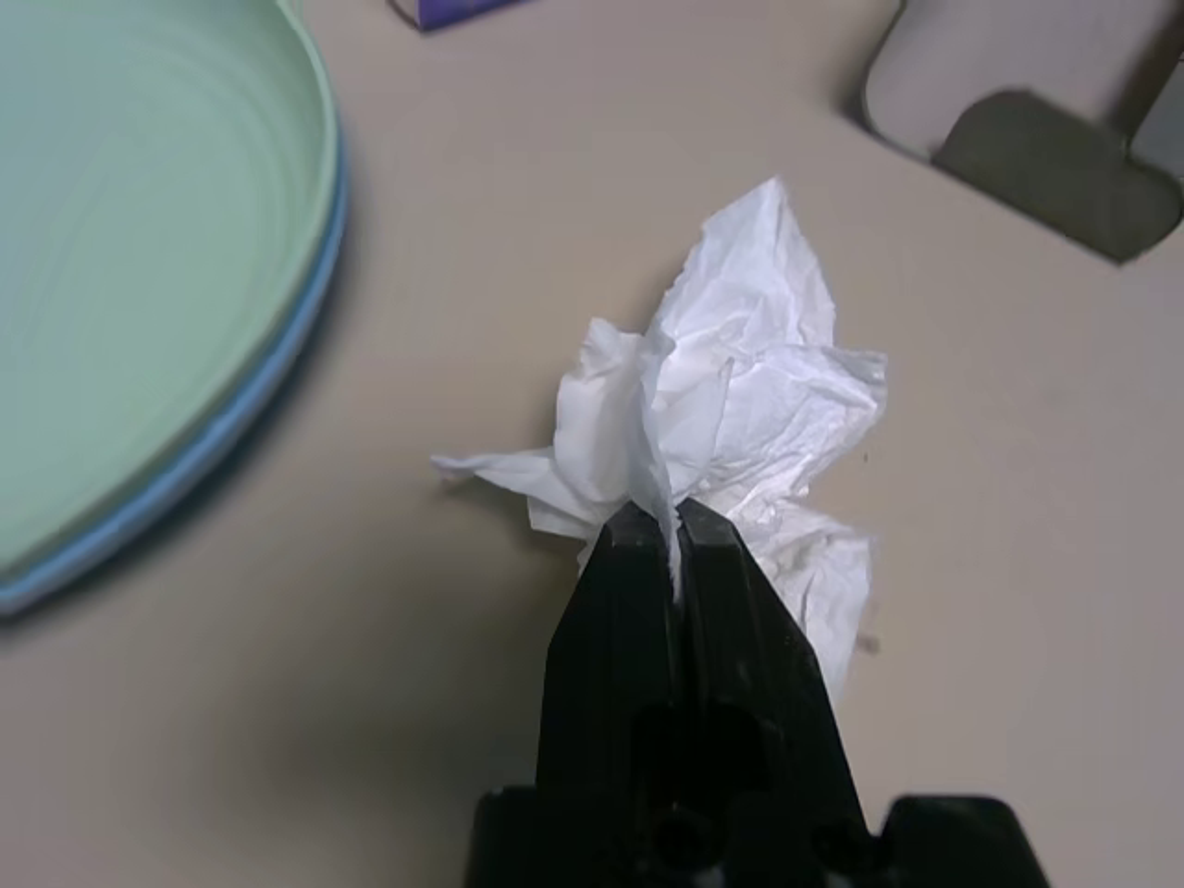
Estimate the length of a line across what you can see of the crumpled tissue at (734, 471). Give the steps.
Real size ≈ 7.1 cm
Opposite edges: (603, 320), (859, 615)
Apparent size = √((859 - 603)² + (615 - 320)²) = 391 px
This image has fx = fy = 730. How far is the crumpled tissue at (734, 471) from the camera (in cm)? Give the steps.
Depth = focal length · real size / apparent size = 730 · 7.1 / 391 = 13.3 cm
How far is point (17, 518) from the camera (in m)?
0.135
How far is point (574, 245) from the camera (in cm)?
17.8
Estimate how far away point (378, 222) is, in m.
0.178
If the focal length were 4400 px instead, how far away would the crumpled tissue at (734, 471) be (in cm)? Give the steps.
Depth = focal length · real size / apparent size = 4400 · 7.1 / 391 = 79.9 cm
